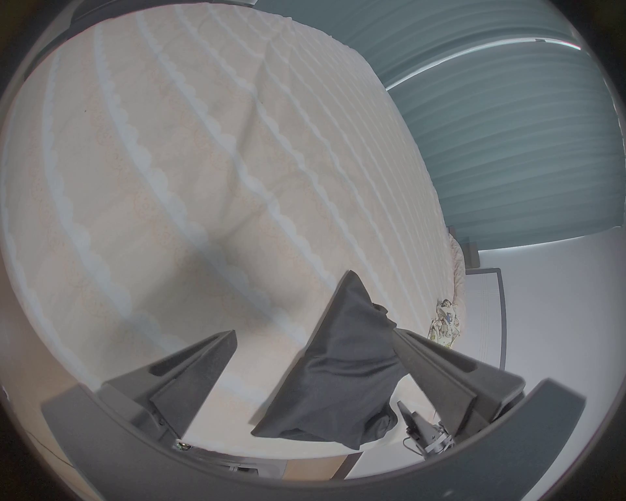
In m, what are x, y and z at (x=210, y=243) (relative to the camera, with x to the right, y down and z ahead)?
(-0.085, -0.006, 0.129)

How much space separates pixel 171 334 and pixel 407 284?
464mm

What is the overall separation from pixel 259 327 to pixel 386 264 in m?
0.272

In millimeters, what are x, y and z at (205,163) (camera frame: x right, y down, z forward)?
(-98, -79, 129)

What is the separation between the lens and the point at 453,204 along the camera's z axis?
129.5cm

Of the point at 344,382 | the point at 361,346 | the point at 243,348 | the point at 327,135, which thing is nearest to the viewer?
the point at 243,348

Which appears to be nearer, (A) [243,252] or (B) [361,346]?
(A) [243,252]

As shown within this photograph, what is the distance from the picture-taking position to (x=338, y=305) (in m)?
0.197

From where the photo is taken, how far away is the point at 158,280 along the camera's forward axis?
0.098m

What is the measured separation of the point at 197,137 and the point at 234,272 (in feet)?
0.441

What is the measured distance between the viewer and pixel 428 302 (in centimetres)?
53.4

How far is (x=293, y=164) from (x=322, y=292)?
16.3 cm

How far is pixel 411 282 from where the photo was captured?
41.9 cm

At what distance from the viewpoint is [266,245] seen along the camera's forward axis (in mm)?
163

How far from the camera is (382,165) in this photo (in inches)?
15.28

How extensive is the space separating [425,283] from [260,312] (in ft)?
1.900

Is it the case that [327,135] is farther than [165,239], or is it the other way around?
[327,135]

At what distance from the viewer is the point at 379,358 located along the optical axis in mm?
245

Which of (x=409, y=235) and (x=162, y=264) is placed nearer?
(x=162, y=264)

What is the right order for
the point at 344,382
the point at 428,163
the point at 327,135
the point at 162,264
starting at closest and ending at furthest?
the point at 162,264 < the point at 344,382 < the point at 327,135 < the point at 428,163

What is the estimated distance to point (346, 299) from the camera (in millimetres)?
206

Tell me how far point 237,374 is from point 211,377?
0.081m

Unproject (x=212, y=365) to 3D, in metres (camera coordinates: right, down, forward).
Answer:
(-0.048, 0.055, 0.065)
